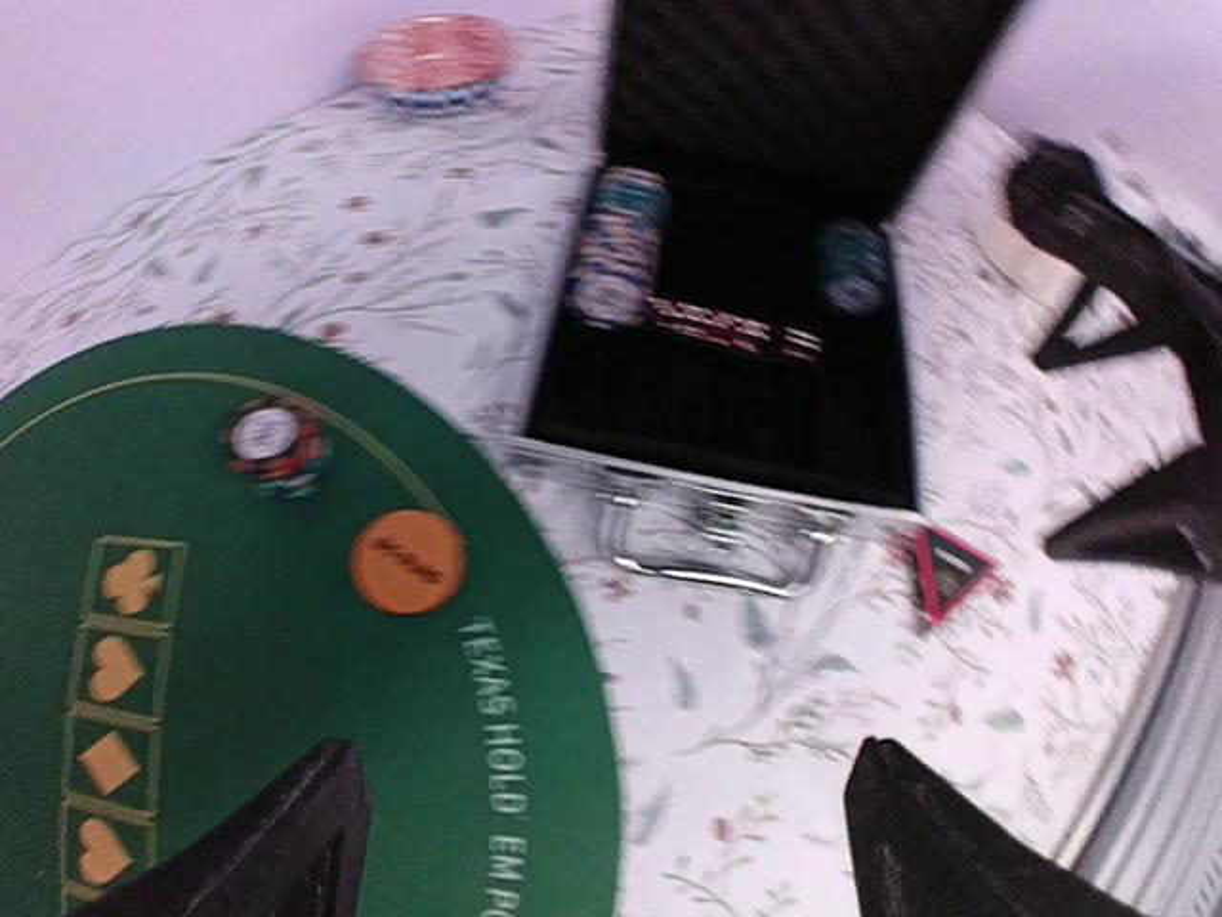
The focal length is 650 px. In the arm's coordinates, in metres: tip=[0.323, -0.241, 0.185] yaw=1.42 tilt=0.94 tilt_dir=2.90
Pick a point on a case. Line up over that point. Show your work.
Case: at (787, 119)
Where the gripper would land: (556, 774)
Offset right in the picture ≈ 0.114 m
Offset up in the picture ≈ 0.326 m
Picture right, in the arm's axes = (cos(yaw), sin(yaw)) = (cos(1.42), sin(1.42)) = (0.150, 0.989)
Picture up, in the arm's axes = (-sin(yaw), cos(yaw)) = (-0.989, 0.150)
Move = offset right × picture right + offset up × picture up = 0.114 × (0.150, 0.989) + 0.326 × (-0.989, 0.150) = (-0.305, 0.162) m
Goal = tip + move = (0.323, -0.241) + (-0.305, 0.162) = (0.018, -0.079) m
Distance to move = √((-0.305)² + 0.162²) = 0.345 m
Lined up to begin with (within 0.02 m)? 0.345 ≥ 0.02, so no
